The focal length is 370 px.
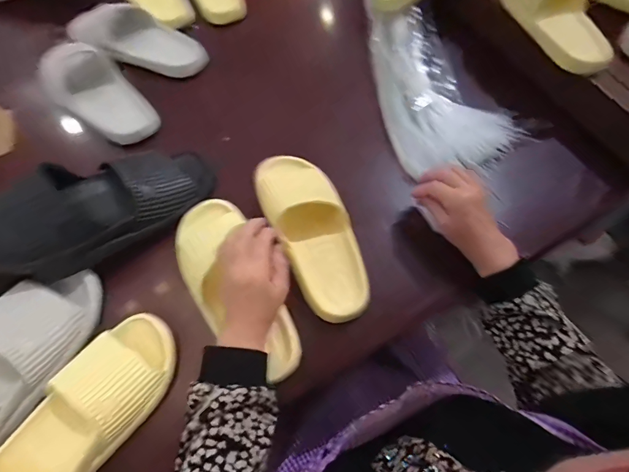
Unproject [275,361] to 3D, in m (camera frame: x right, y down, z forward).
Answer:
(-0.047, 0.153, 0.446)

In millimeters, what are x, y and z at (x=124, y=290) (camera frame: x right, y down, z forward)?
(-271, 78, 527)

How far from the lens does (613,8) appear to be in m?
0.593

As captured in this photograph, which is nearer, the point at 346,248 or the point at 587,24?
the point at 346,248

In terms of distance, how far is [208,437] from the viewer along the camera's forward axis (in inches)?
14.58

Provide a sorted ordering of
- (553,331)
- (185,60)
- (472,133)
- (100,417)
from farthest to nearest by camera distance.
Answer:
(185,60) → (472,133) → (553,331) → (100,417)

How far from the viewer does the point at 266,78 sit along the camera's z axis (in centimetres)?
64.7

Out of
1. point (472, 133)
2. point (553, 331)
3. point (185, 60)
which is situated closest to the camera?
point (553, 331)

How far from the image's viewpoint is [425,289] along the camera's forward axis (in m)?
0.544

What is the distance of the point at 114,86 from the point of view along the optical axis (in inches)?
24.65

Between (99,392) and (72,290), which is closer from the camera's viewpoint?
(99,392)

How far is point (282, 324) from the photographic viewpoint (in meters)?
0.462

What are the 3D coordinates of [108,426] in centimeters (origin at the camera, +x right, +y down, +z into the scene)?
(-22.0, 20.4, 39.4)

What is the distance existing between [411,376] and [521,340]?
10.28 inches

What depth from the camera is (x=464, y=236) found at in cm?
47.0

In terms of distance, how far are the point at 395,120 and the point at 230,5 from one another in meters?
0.412

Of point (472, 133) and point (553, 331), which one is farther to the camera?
point (472, 133)

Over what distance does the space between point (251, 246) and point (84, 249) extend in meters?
0.251

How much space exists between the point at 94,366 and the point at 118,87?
0.462 meters

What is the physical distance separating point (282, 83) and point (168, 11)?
13.43 inches

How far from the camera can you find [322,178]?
1.827ft

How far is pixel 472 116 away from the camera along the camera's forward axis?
59.5cm

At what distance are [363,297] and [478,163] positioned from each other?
300 mm
